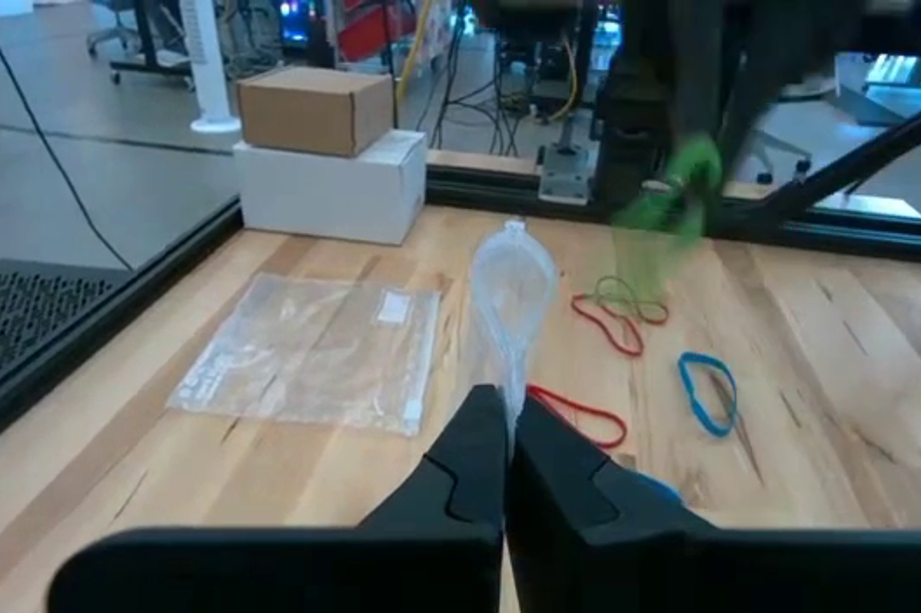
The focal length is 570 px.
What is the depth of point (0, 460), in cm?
30.5
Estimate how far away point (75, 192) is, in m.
2.495
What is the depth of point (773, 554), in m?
0.035
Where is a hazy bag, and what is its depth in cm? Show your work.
Position in the image: (317, 354)
Edge pixels: (213, 340), (429, 363)
Span in pixels = √((429 − 213)² + (363 − 340)²) = 217 px
Physical span ≈ 15.5 cm
Depth = focal length × physical span ÷ span in pixels = 570 × 15.5 ÷ 217 = 40.7 cm
